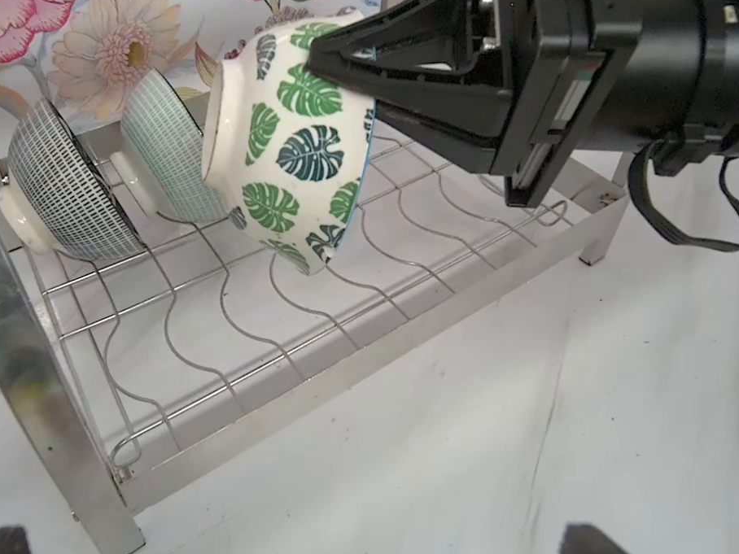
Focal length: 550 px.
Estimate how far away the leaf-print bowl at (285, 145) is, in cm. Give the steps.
True size: about 7.1 cm
Edge pixels: (206, 126), (368, 148)
Apparent size = sqrt((368 - 206)^2 + (148 - 126)^2) = 163 px
Distance from the camera = focal length * true size / apparent size = 550 * 7.1 / 163 = 24.0 cm
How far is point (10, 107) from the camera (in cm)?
51.4
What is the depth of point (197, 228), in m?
0.435
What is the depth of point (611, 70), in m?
0.168
